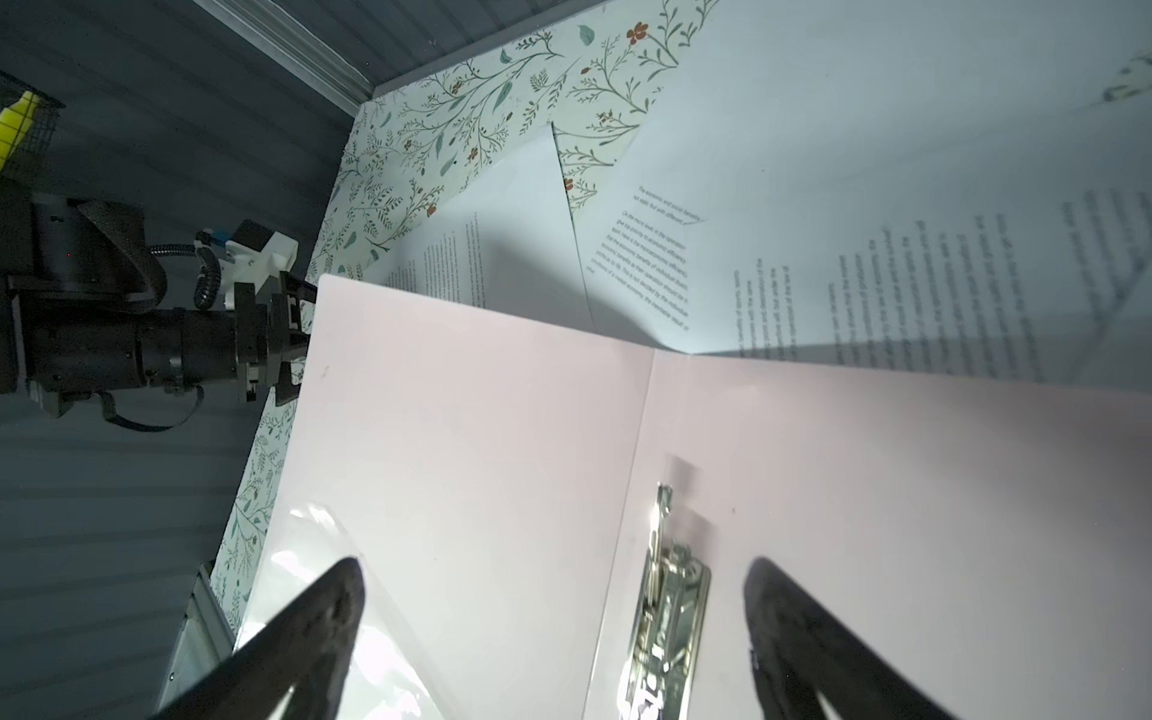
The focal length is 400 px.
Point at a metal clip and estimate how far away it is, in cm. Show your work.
Position in the image: (674, 586)
Opposite edges: (638, 601), (703, 613)
Size in pixels = √((703 - 638)² + (613 - 601)²) = 66 px
Physical size ≈ 3.6 cm
Distance from the camera = focal length × physical size / size in pixels = 400 × 3.6 / 66 = 21.8 cm
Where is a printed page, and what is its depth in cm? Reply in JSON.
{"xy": [489, 253], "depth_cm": 37.3}
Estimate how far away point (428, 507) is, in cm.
18.4
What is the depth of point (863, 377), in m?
0.194
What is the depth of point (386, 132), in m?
0.553
